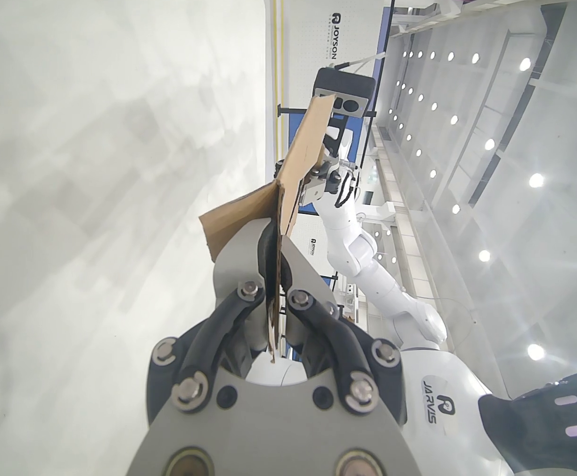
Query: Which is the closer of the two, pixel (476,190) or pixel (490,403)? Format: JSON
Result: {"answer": "pixel (490,403)"}
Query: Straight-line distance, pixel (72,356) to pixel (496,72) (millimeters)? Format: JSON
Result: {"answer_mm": 6575}
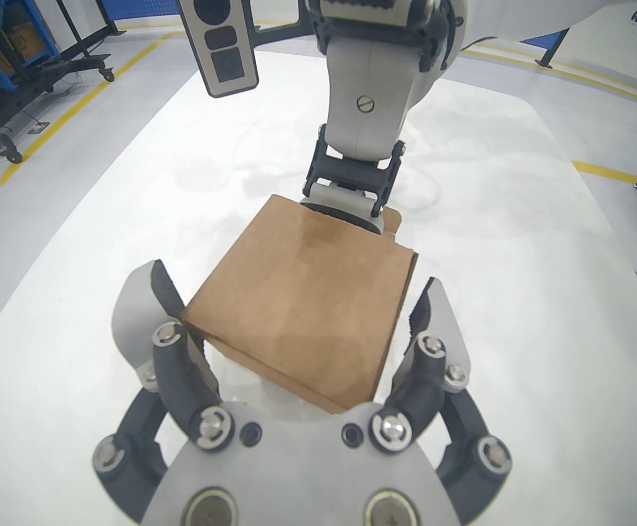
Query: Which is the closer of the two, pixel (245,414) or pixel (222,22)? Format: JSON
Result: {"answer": "pixel (245,414)"}
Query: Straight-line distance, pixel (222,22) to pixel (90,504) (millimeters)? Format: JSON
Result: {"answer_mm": 272}
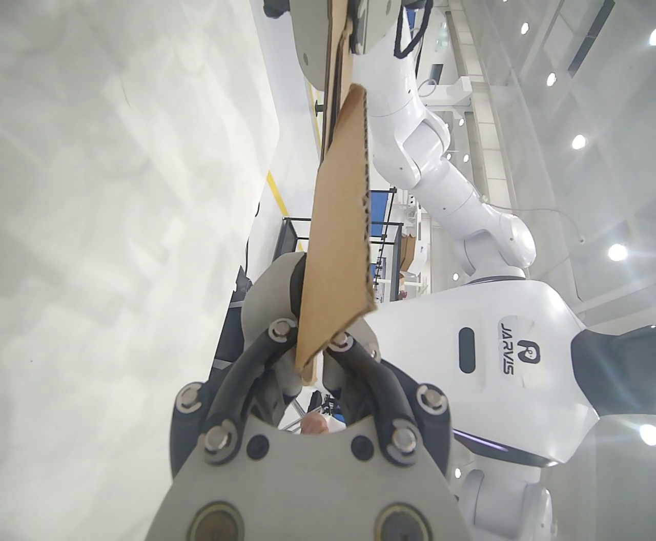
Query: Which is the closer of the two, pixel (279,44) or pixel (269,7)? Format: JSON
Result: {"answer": "pixel (269,7)"}
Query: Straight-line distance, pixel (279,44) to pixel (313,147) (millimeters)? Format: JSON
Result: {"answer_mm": 1292}
